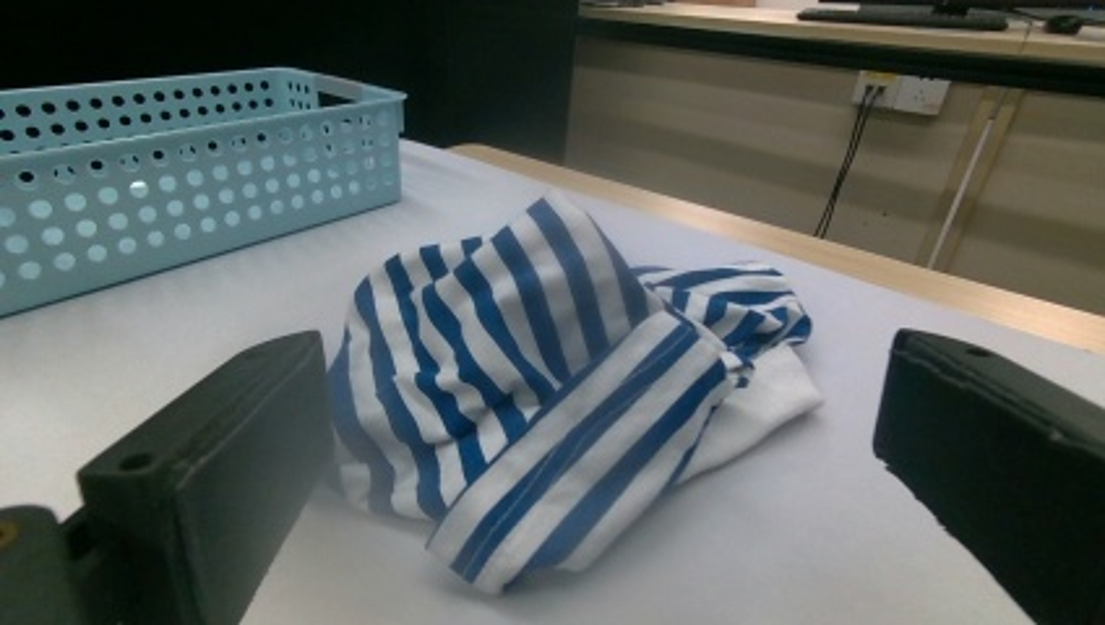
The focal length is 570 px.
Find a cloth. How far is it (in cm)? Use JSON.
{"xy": [548, 391], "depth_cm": 20.9}
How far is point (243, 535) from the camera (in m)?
0.065
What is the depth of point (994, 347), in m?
0.297
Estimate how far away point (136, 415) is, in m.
0.241
